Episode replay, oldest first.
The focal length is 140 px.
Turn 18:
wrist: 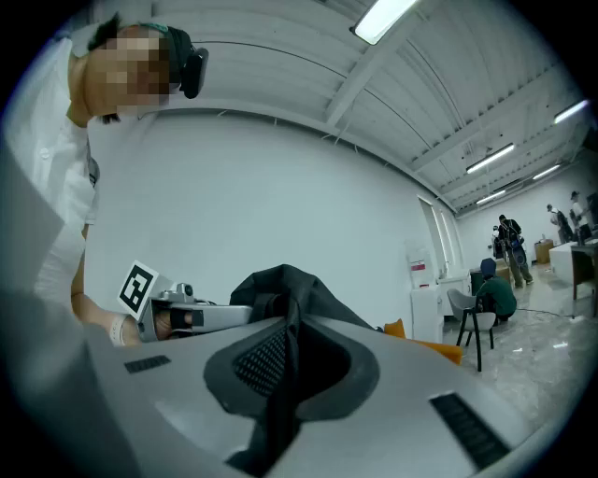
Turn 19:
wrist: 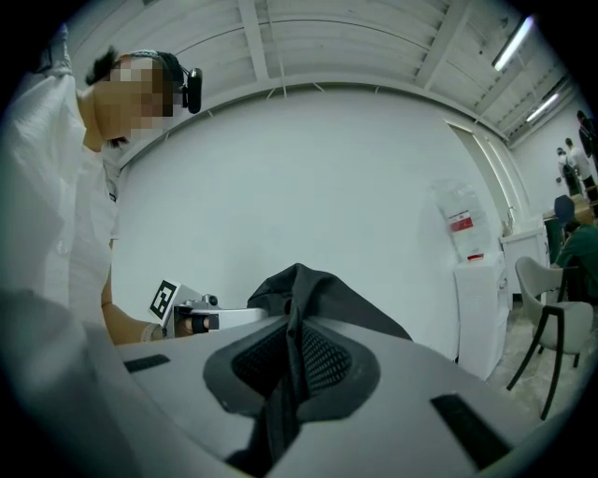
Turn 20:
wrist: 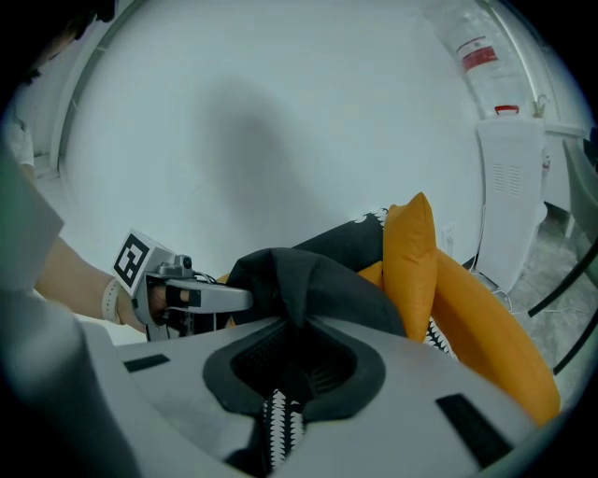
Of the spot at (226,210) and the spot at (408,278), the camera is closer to the spot at (408,278).
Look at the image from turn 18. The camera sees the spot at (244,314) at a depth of 142 mm.
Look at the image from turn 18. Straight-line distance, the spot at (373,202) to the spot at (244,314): 1667 mm.
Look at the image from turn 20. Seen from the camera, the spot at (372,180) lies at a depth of 414 mm.
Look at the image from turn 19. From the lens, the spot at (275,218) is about 741 mm away.
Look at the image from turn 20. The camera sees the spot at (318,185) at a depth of 435 mm.
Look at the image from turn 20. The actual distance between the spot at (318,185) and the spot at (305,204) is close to 78 mm.
